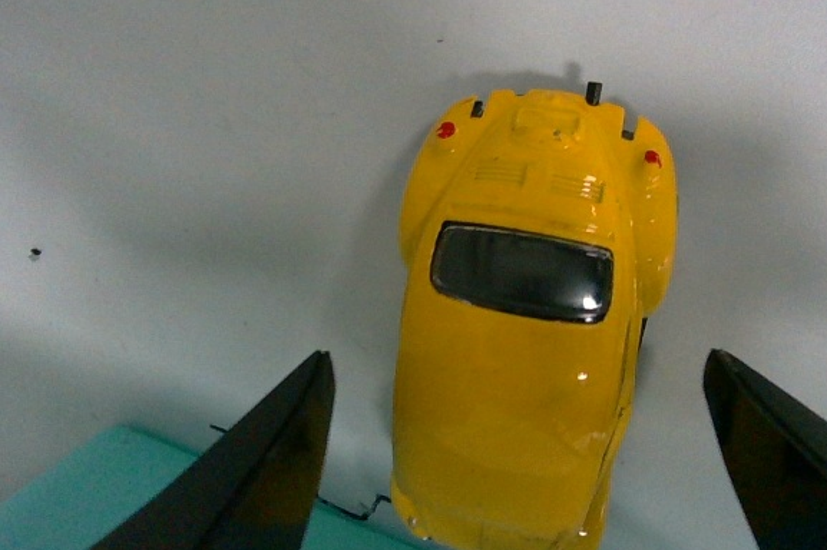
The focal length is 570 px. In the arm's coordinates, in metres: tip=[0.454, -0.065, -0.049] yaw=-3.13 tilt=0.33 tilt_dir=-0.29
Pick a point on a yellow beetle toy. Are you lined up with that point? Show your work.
Yellow beetle toy: pixel (522, 341)
Spot straight below the gripper: (508, 354)
Error right in the image ≈ 0.005 m
Error up in the image ≈ 0.015 m
Image right, in the arm's axes = (cos(yaw), sin(yaw)) = (cos(-3.13), sin(-3.13)) = (-1.000, -0.012)
Image up, in the arm's axes = (-sin(yaw), cos(yaw)) = (0.012, -1.000)
Move = error right · image right + error up · image up = 0.005 · (-1.000, -0.012) + 0.015 · (0.012, -1.000) = (-0.005, -0.015) m
New position = tip + move = (0.454, -0.065) + (-0.005, -0.015) = (0.449, -0.080) m
Distance to move = √((-0.005)² + (-0.015)²) = 0.016 m
Lined up (within 0.02 m)? 0.016 < 0.02, so yes
